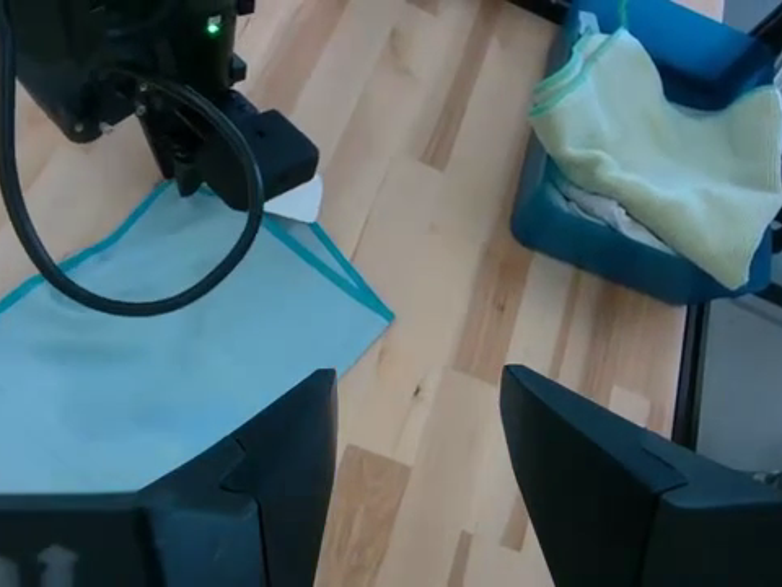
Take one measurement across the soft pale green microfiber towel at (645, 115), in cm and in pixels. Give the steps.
Physical size ≈ 18.1 cm
Edges: (567, 63), (780, 207)
Size in the image = √((780 - 567)² + (207 - 63)²) = 257 px
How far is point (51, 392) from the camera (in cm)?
31.8
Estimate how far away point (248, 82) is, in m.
0.418
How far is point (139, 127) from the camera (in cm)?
38.5
